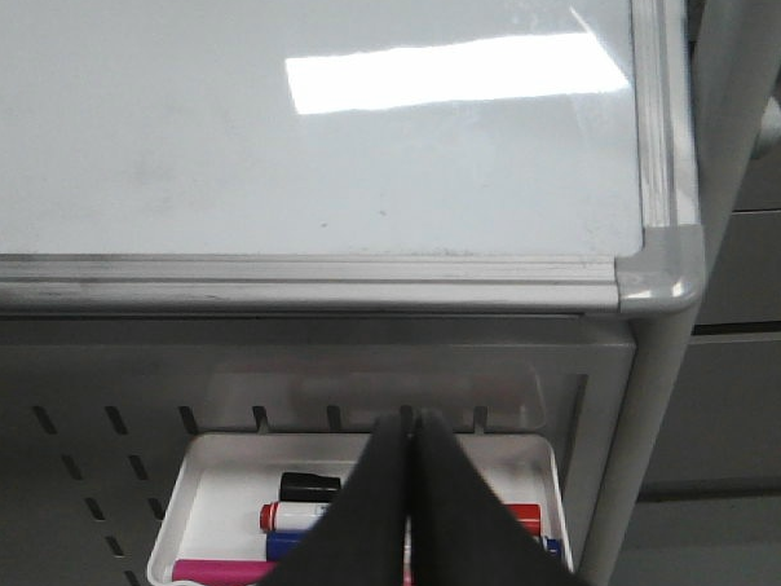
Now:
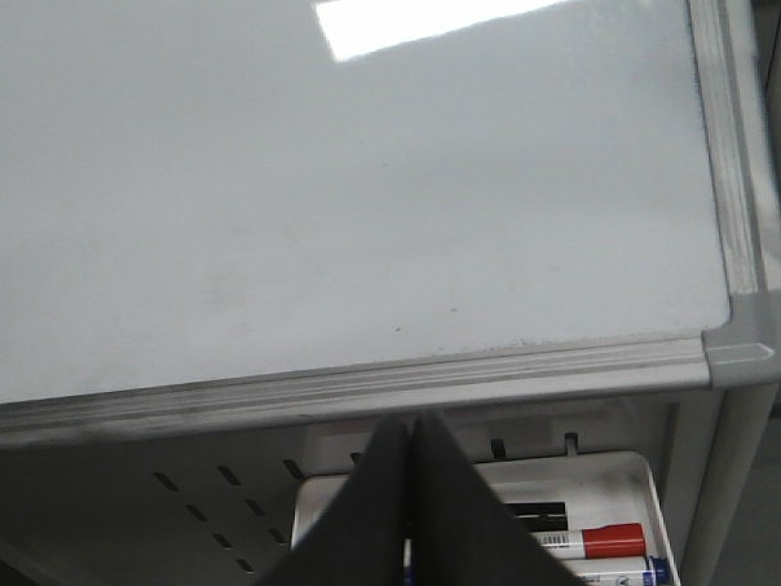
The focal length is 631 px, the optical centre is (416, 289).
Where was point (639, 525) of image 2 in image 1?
[537, 507]
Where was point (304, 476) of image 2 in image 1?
[198, 431]
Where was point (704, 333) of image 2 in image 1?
[616, 259]
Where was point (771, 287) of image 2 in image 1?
[681, 222]
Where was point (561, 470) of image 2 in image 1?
[467, 448]
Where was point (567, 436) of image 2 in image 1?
[476, 411]
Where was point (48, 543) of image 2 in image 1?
out of view
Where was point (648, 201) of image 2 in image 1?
[578, 134]
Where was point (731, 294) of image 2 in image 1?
[644, 226]
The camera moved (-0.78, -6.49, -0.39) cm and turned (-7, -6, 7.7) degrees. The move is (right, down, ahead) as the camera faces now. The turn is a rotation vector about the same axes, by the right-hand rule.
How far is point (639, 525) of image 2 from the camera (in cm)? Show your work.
In image 1: (537, 507)
Lens distortion: small
With the camera's turn undone = (537, 507) rotated by (7, 6, -7.7) degrees = (625, 406)
Parallax in y = 406 − 525 = -119 px
Pixels from centre = 406 − 289 = 117 px
Depth = (focal length × move down − pixels from centre × move ahead) / parallax = (631 × (-6.49) − 117 × (-0.39)) / (-119) = (-4095.19 − (-45.63)) / (-119) = -4049.56 / (-119) = 34.0 cm
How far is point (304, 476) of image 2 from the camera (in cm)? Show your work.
In image 1: (198, 431)
Lens distortion: small
With the camera's turn undone = (198, 431) rotated by (7, 6, -7.7) degrees = (288, 371)
Parallax in y = 371 − 476 = -105 px
Pixels from centre = 371 − 289 = 82 px
Depth = (focal length × move down − pixels from centre × move ahead) / parallax = (631 × (-6.49) − 82 × (-0.39)) / (-105) = (-4095.19 − (-31.98)) / (-105) = -4063.21 / (-105) = 38.7 cm
